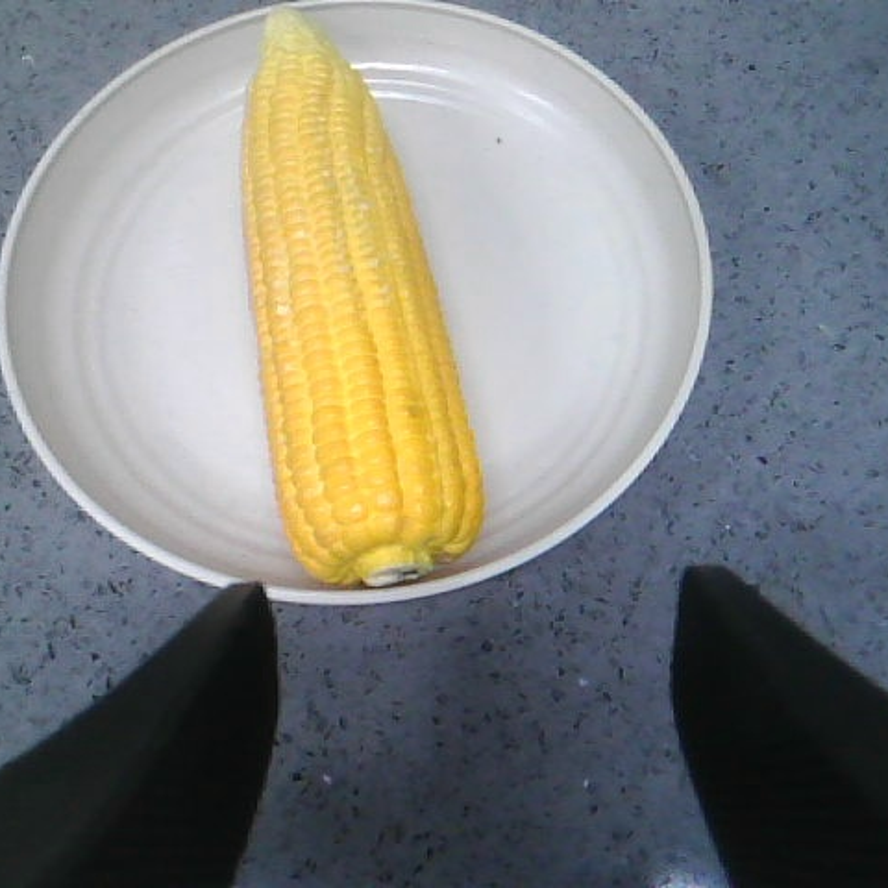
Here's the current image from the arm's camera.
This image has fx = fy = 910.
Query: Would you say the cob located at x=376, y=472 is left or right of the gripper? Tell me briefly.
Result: To bring the tool in line with the cob located at x=376, y=472, nudge it left.
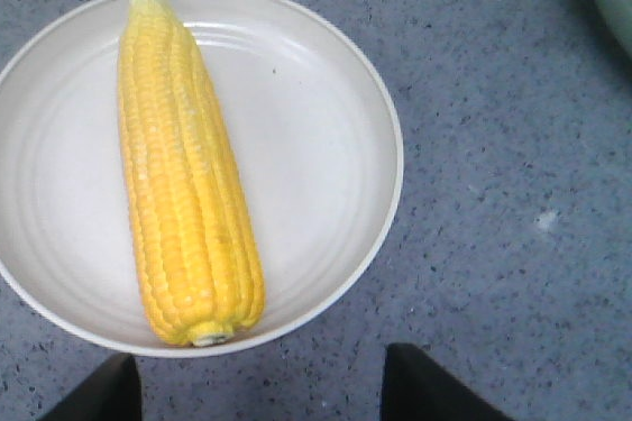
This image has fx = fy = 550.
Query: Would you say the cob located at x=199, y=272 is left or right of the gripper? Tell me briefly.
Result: To bring the tool in line with the cob located at x=199, y=272, nudge it left.
